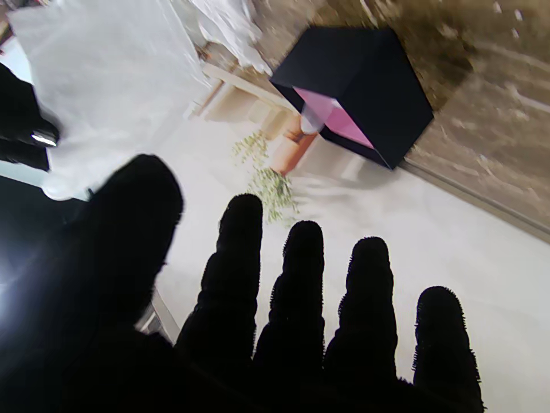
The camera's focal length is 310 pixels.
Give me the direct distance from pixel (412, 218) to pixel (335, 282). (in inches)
7.6 inches.

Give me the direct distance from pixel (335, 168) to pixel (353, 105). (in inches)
17.2 inches.

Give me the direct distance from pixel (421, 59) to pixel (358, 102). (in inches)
2.5 inches.

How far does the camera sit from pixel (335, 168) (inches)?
28.1 inches.

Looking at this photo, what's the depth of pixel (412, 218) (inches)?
23.6 inches.

